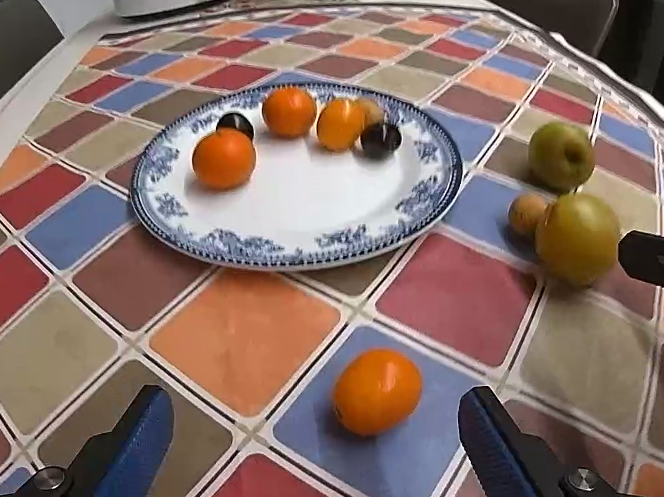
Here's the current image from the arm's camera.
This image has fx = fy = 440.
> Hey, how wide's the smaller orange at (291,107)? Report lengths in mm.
39
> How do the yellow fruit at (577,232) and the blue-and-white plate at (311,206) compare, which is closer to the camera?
yellow fruit
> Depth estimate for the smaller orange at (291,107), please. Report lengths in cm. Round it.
29
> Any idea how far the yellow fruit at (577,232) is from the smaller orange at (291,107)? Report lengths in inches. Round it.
8
